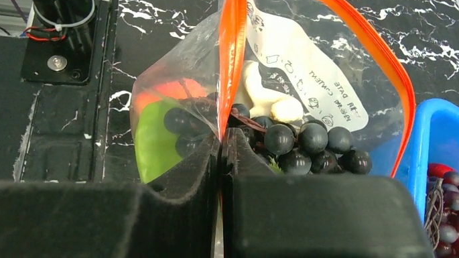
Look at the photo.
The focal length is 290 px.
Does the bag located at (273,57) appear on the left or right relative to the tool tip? I'd say right.
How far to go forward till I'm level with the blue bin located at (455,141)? About 10.2 centimetres.
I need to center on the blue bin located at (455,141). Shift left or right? From what I can see, right.
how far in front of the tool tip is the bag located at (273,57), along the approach The bag located at (273,57): 6.3 centimetres.
